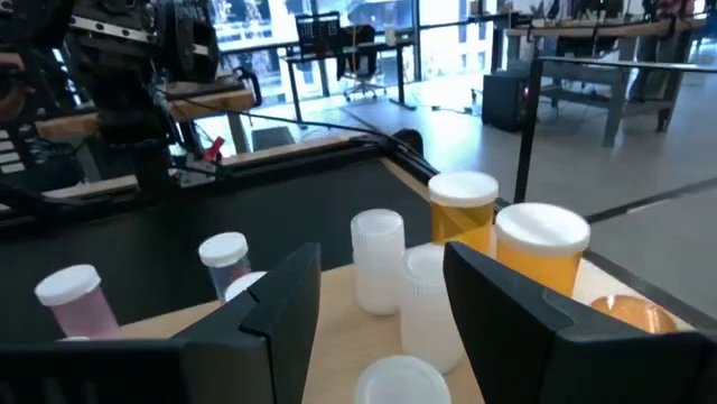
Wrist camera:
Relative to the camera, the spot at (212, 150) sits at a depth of 22.8 inches.
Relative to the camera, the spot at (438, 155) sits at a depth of 100.2 inches.
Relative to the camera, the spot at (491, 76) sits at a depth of 116.4 inches.
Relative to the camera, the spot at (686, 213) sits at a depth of 66.7 inches.
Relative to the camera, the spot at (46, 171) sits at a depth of 58.2 inches.
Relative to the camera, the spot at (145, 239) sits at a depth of 17.7 inches.
